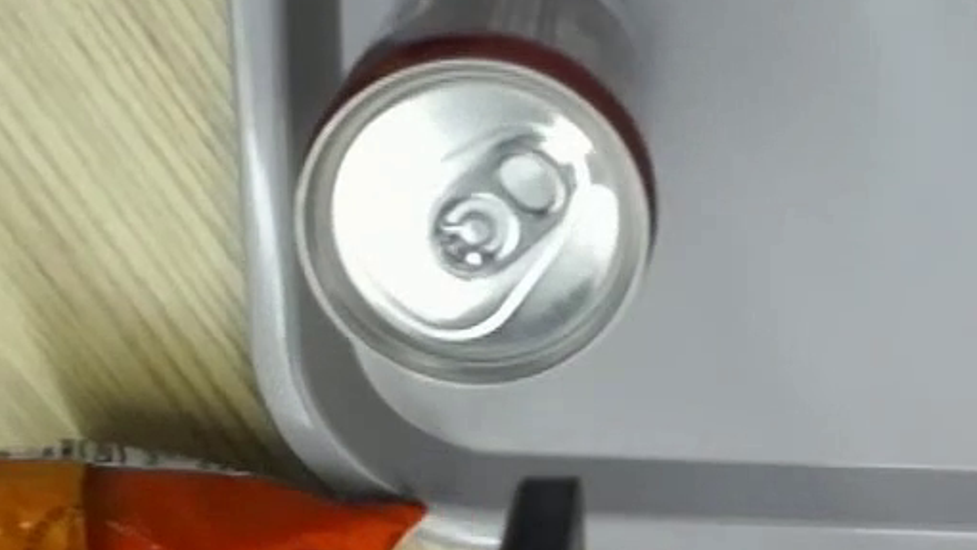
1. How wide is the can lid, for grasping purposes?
About 5.3 cm
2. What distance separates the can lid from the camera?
About 21.5 cm
